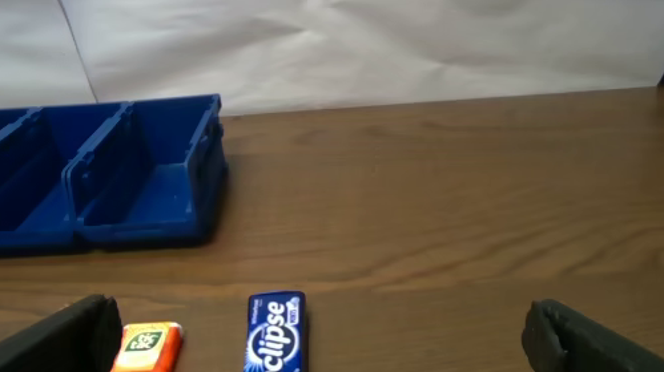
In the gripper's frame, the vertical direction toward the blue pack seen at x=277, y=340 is down.
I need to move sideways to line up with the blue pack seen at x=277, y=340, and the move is 3.2 centimetres to the left.
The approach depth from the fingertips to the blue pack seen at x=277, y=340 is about 10.8 centimetres.
